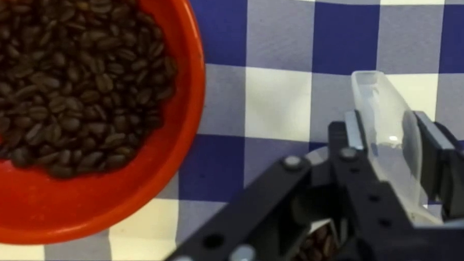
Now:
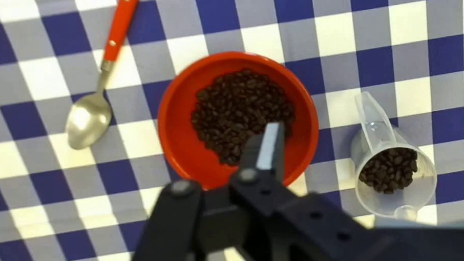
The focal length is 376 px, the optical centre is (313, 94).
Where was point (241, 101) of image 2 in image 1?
[72, 36]
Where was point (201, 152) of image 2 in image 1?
out of view
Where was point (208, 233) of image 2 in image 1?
on the gripper
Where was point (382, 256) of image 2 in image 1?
on the gripper
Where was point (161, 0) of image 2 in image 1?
out of view
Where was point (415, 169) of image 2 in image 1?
hidden
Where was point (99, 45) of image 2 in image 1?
out of view
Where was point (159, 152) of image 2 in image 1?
out of view
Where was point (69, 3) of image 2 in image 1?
out of view
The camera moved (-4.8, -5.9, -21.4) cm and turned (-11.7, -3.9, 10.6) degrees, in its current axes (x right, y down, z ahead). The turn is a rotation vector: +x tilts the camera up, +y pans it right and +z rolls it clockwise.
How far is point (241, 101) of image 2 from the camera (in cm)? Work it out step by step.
Same point in image 1: (72, 36)
Lens distortion: small
Corrected for the turn = (72, 36) rotated by (11.7, 3.9, -10.6) degrees = (84, 3)
Parallax in x = 84 - 241 = -157 px
Pixels from centre = 84 - 313 = -229 px
Depth = (focal length * move right - pixels from centre * move ahead) / parallax = (376 * (-4.8) - (-229) * (-21.4)) / (-157) = (-1804.8 - 4900.6) / (-157) = -6705.4 / (-157) = 42.7 cm
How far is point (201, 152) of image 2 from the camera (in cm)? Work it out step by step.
Same point in image 1: out of view, so can't triangulate
Depth by eye: about 43.6 cm
